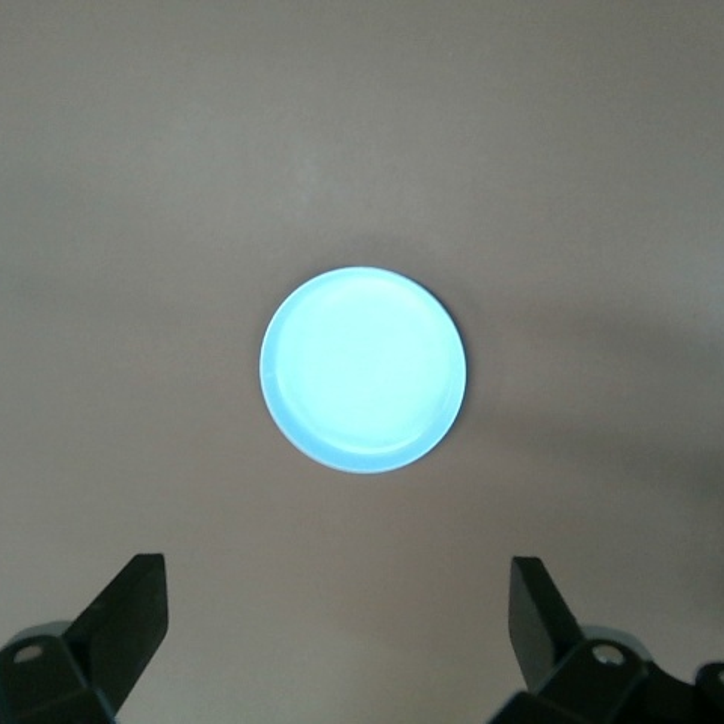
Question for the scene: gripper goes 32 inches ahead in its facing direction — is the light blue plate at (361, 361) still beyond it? No.
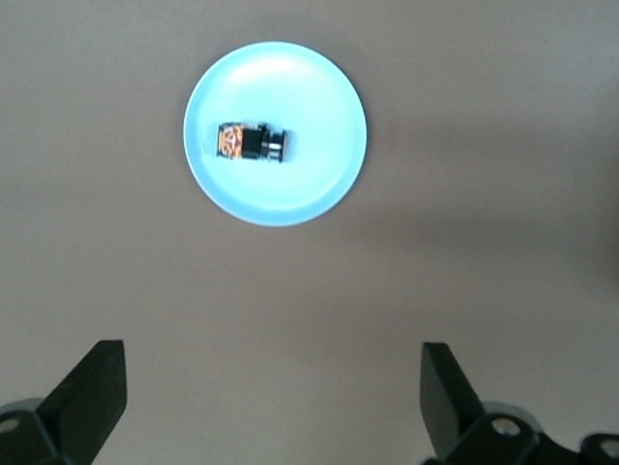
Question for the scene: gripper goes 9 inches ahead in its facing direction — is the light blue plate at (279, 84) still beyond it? Yes.
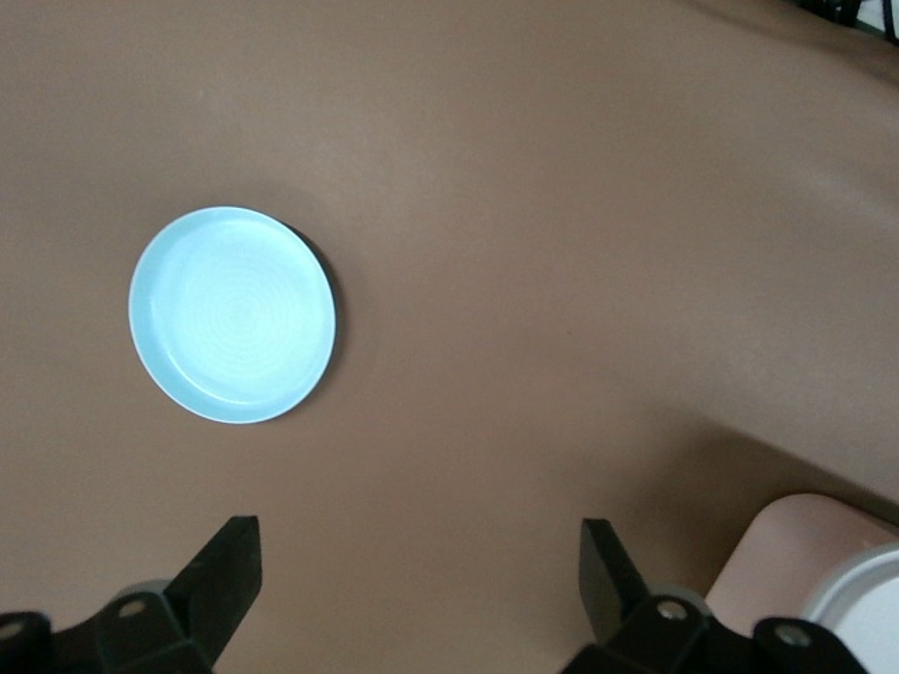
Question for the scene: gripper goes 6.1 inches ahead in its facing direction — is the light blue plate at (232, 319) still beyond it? Yes.
